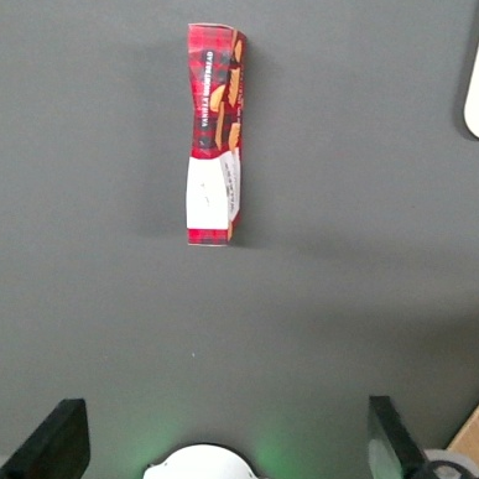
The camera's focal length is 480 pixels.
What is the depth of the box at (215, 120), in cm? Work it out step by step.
Physical size ≈ 21.3 cm
Edges: (214, 244), (217, 25)
Apparent size = √((217 − 214)² + (244 − 25)²) = 219 px
Distance from the camera = focal length × physical size / apparent size = 480 × 21.3 / 219 = 46.7 cm
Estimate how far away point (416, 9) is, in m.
0.510
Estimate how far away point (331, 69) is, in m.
0.533
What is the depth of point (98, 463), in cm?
72.2
